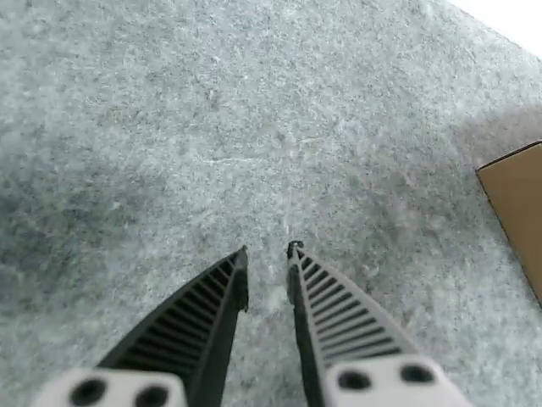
Input: What is the depth value of pixel [135, 318]?
Output: ~162 millimetres
Input: Pixel [102, 34] and the box at [517, 199]: distance?
Output: ~284 millimetres
Input: Quick one: pixel [239, 92] nearer the lens than the box at [517, 199]? Return a boolean.
Output: true
Input: Tell me if pixel [514, 377] is beyond 100 millimetres from the camera. Return a boolean.
Output: true
Input: What is the distance between the camera and pixel [174, 134]?
Output: ~198 millimetres
Input: What's the depth of pixel [472, 51] in this frame?
Output: ~344 millimetres
